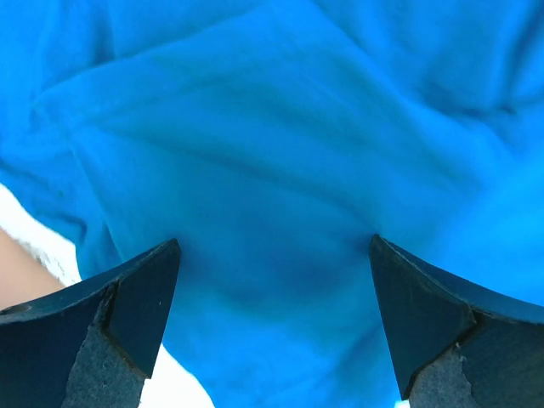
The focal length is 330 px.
**Question:** Which direction and how far sideways to align the fingertips with the blue cloth at pixel (267,133)?
**Answer:** 2 mm left

**Question:** remaining fingertip advance to the blue cloth at pixel (267,133)?
(A) 64 mm (B) 30 mm (C) 136 mm
**Answer:** B

